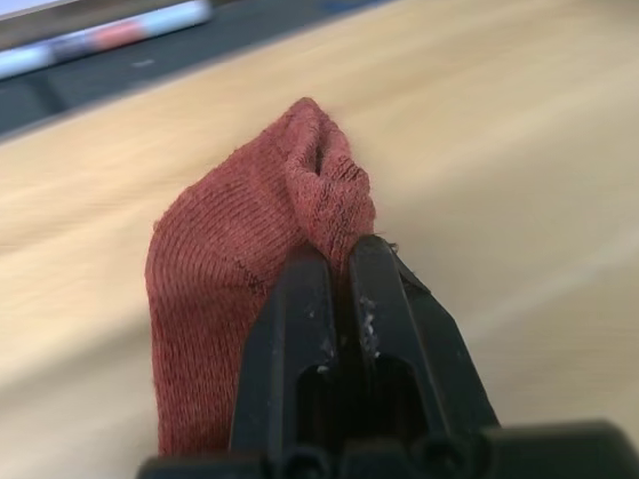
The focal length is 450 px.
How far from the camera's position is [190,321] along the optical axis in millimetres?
99

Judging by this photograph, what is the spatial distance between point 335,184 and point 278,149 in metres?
0.026

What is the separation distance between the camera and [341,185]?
0.100m

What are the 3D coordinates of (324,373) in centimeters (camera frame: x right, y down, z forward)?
(0.1, 1.9, 6.4)

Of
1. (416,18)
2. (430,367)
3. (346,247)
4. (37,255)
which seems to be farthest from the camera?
(416,18)

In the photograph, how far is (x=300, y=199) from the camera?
0.331 ft

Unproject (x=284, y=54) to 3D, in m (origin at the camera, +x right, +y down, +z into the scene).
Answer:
(-0.013, -0.070, 0.168)

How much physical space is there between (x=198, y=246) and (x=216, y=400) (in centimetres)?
3.5

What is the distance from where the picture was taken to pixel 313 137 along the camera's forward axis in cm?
11.5

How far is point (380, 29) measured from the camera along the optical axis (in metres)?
0.179

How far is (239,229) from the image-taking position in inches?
4.22

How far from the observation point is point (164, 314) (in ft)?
0.328

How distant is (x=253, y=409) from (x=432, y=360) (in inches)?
1.02

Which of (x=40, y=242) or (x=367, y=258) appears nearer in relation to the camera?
(x=367, y=258)

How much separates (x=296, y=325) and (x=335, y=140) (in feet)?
0.200

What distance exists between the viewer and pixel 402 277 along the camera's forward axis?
78 millimetres

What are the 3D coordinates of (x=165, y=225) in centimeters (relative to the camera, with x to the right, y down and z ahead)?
(-3.7, -0.3, 10.6)

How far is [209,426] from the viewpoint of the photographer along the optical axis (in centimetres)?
9.0

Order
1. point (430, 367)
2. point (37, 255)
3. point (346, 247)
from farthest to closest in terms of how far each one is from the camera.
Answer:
point (37, 255) > point (346, 247) > point (430, 367)

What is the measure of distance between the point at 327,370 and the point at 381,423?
0.036 feet

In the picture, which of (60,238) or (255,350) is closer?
(255,350)

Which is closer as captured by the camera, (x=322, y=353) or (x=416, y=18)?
(x=322, y=353)

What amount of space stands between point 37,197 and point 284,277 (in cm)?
9.7
